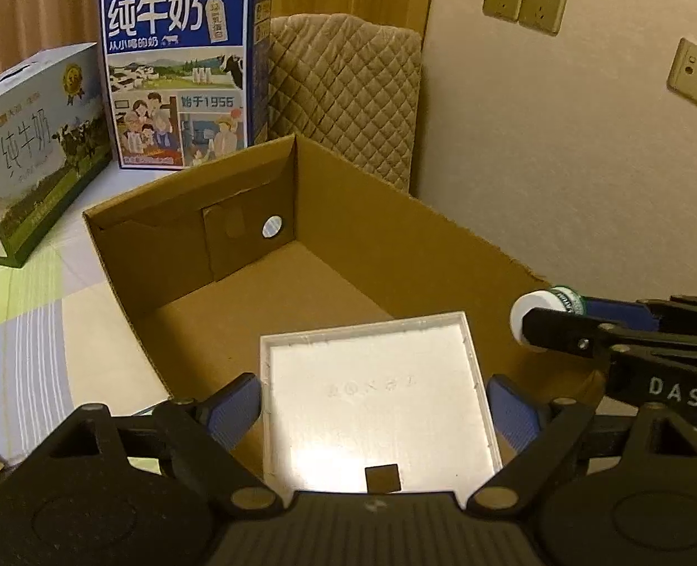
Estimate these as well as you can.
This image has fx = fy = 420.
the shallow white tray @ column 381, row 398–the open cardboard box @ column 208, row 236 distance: 273 mm
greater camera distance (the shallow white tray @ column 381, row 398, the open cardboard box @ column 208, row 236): the open cardboard box
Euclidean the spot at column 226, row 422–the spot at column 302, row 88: 644 mm
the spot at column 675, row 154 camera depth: 475 mm
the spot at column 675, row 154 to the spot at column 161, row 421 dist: 710 mm
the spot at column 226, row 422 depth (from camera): 115 mm
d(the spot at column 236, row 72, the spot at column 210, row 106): 61 mm
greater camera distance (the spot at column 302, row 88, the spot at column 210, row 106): the spot at column 302, row 88
